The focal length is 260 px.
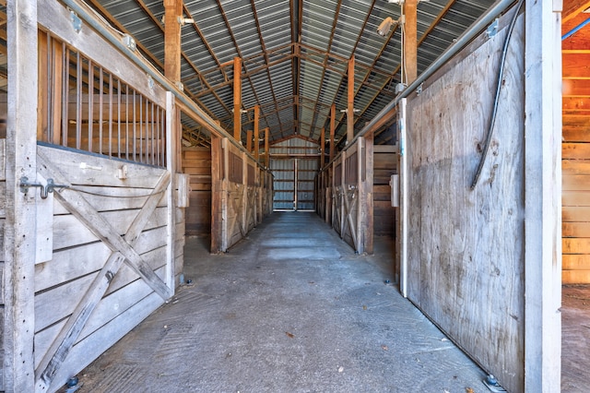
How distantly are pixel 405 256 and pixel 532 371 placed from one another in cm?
164

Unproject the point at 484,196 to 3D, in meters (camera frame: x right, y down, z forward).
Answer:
(1.25, 0.00, 1.74)

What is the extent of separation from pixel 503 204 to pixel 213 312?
2.54 m

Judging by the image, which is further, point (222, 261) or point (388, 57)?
point (388, 57)

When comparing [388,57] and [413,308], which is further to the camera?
[388,57]

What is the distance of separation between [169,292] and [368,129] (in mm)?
3892

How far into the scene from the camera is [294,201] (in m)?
19.9

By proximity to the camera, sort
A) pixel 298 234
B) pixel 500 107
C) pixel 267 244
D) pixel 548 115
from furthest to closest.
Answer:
pixel 298 234, pixel 267 244, pixel 500 107, pixel 548 115

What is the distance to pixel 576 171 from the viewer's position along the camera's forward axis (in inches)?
133

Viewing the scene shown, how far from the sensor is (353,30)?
7559 millimetres

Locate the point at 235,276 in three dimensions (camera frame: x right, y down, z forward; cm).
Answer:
(-85, 114, 375)

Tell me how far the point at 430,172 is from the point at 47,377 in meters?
3.03

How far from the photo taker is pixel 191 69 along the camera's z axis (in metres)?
8.52

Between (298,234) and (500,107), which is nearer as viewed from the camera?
(500,107)

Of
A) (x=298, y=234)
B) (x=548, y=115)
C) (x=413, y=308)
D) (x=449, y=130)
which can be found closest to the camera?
(x=548, y=115)

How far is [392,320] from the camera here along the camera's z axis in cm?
243

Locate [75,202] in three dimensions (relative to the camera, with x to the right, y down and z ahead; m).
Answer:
(-1.37, 0.04, 1.65)

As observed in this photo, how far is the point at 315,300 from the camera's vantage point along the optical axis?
2889 mm

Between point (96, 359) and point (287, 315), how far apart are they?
1469mm

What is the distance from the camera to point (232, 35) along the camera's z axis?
24.9ft

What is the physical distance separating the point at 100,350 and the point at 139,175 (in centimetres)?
137

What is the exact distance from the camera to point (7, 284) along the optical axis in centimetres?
126

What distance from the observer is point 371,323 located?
7.79ft
